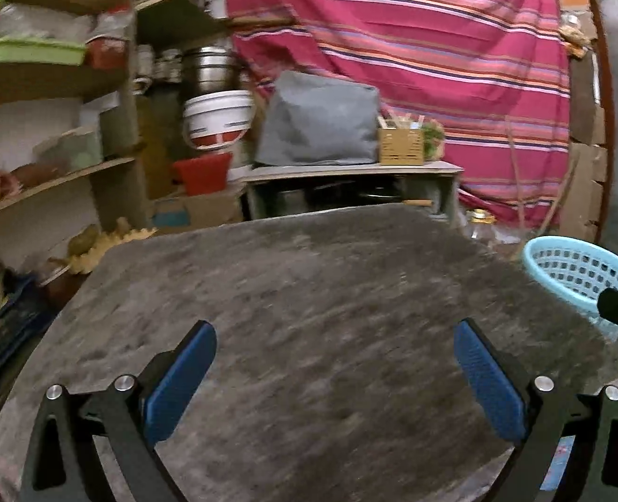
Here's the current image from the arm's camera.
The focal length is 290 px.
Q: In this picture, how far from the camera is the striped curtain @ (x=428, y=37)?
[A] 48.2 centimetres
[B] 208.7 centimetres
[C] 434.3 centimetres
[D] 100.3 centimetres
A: [D] 100.3 centimetres
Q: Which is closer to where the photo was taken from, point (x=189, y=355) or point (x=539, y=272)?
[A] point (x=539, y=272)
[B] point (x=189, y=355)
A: [B] point (x=189, y=355)
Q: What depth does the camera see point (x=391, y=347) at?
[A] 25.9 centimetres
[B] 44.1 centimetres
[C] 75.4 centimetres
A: [A] 25.9 centimetres
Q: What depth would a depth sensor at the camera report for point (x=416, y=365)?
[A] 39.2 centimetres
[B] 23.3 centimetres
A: [B] 23.3 centimetres
